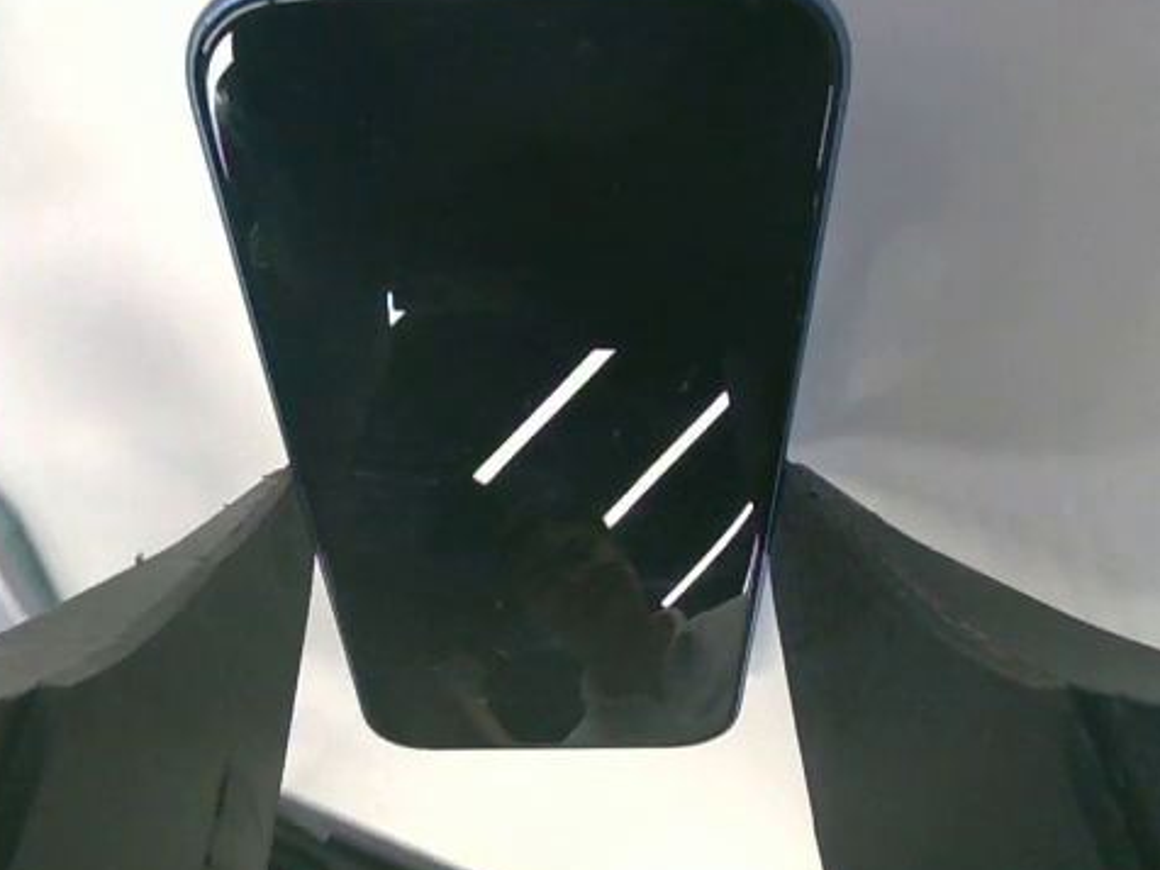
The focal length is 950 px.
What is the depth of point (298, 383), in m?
0.123
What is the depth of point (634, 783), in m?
0.244
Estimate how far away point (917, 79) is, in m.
0.113
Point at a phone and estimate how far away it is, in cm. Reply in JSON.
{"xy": [527, 188], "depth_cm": 10.4}
